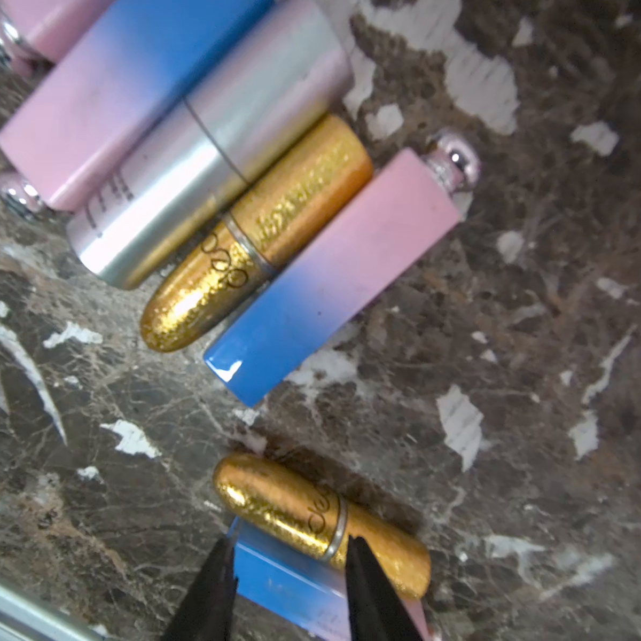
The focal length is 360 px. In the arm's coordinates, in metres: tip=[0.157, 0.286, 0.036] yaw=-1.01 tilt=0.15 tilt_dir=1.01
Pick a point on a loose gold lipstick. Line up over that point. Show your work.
Loose gold lipstick: pixel (295, 510)
Going straight down, the gripper lands at: (293, 479)
Error right in the picture ≈ 0.001 m
Error up in the picture ≈ -0.006 m
Picture right, in the arm's axes = (cos(yaw), sin(yaw)) = (cos(-1.01), sin(-1.01)) = (0.532, -0.847)
Picture up, in the arm's axes = (-sin(yaw), cos(yaw)) = (0.847, 0.532)
Move = error right · picture right + error up · picture up = 0.001 · (0.532, -0.847) + (-0.006) · (0.847, 0.532) = (-0.005, -0.004) m
Goal = tip + move = (0.157, 0.286) + (-0.005, -0.004) = (0.152, 0.282) m
Distance to move = √((-0.005)² + (-0.004)²) = 0.006 m
Lined up before the move (within 0.02 m)? 0.006 < 0.02, so yes
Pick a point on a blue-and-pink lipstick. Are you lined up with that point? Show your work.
Blue-and-pink lipstick: pixel (279, 588)
Going straight down, the gripper lands at: (293, 479)
Error right in the picture ≈ -0.004 m
Error up in the picture ≈ -0.031 m
Picture right, in the arm's axes = (cos(yaw), sin(yaw)) = (cos(-1.01), sin(-1.01)) = (0.532, -0.847)
Picture up, in the arm's axes = (-sin(yaw), cos(yaw)) = (0.847, 0.532)
Move = error right · picture right + error up · picture up = -0.004 · (0.532, -0.847) + (-0.031) · (0.847, 0.532) = (-0.028, -0.013) m
Goal = tip + move = (0.157, 0.286) + (-0.028, -0.013) = (0.129, 0.273) m
Distance to move = √((-0.028)² + (-0.013)²) = 0.031 m
Lined up (within 0.02 m)? 0.031 ≥ 0.02, so no
